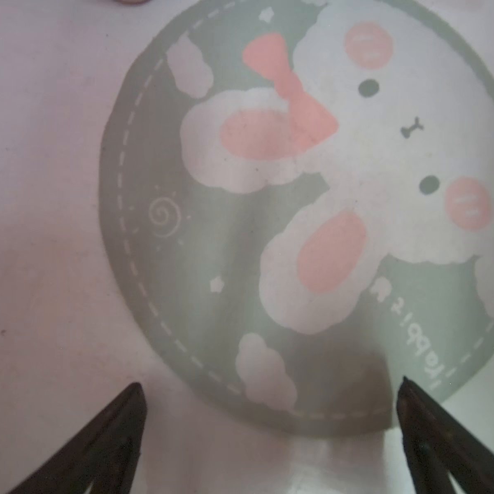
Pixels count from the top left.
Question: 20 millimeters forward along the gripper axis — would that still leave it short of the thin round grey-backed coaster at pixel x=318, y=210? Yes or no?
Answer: Yes.

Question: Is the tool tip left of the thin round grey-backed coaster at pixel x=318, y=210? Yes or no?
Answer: Yes.

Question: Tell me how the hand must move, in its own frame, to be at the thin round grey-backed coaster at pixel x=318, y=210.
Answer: Right by 19 millimeters, up by 50 millimeters, forward by 39 millimeters.

